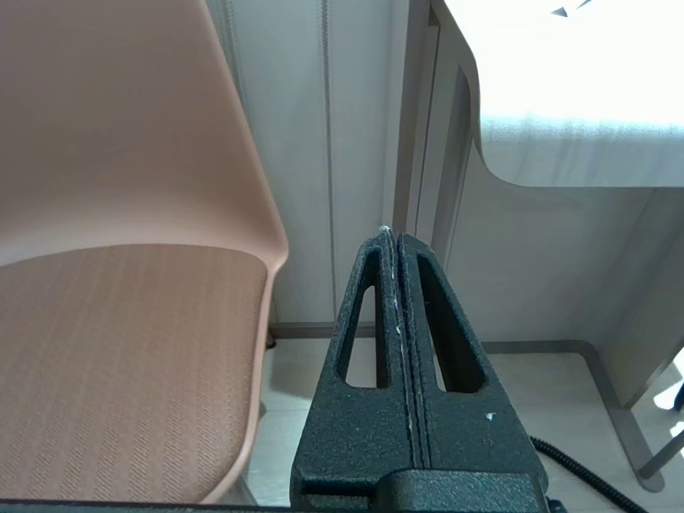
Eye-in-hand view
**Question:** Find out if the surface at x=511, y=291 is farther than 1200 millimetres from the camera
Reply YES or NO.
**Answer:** NO

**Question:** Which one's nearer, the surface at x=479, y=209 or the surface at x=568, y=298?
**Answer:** the surface at x=479, y=209

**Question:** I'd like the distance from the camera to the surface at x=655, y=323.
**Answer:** approx. 774 millimetres

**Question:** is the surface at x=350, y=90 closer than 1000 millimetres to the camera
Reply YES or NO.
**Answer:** YES

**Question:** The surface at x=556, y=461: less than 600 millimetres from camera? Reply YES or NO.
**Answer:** NO

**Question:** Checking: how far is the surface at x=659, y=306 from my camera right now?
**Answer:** approx. 760 millimetres

